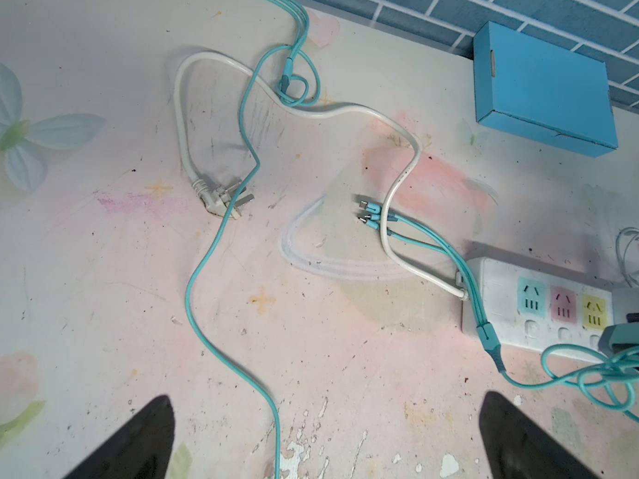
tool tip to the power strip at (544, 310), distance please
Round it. The power strip at (544, 310) is 32 cm away.
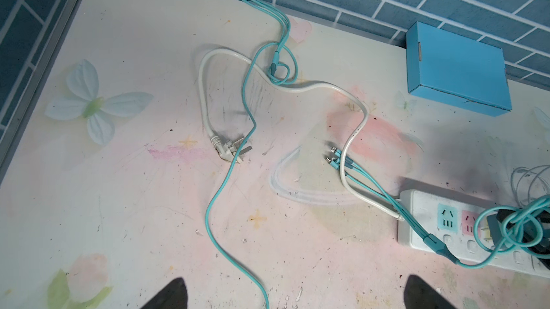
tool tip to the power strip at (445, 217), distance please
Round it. The power strip at (445, 217) is 32 cm away.
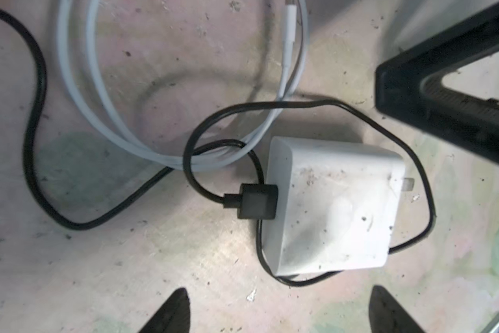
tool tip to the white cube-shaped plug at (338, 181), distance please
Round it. The white cube-shaped plug at (338, 181) is 4 cm away.
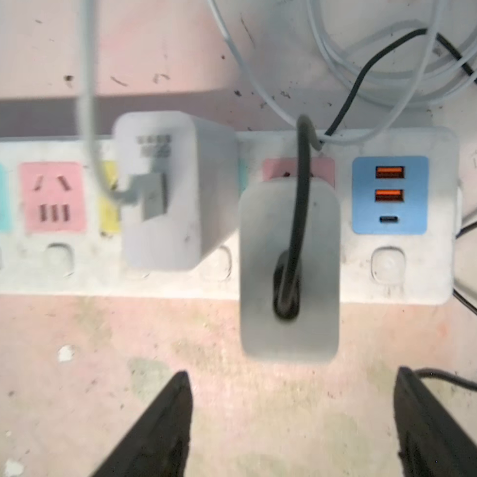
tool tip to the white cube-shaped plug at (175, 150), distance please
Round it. The white cube-shaped plug at (175, 150) is 8 cm away.
